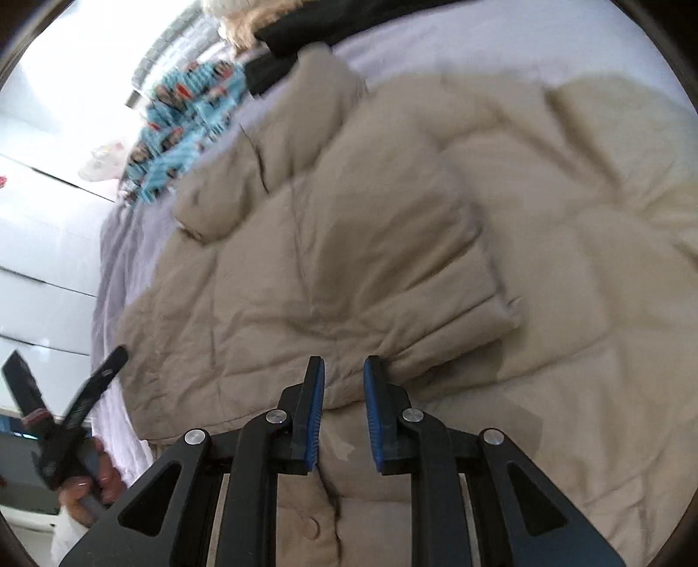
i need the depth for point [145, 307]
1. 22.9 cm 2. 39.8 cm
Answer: 1
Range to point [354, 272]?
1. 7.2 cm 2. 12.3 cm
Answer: 2
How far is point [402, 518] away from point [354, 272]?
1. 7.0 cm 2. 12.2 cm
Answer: 2
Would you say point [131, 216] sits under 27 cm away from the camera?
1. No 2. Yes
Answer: 1
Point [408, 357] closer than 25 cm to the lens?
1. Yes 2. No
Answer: 1
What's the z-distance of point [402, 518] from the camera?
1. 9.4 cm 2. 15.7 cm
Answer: 1
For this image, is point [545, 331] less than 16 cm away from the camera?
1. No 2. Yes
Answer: 2
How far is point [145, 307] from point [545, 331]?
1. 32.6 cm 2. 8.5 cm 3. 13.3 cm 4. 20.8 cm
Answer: 1
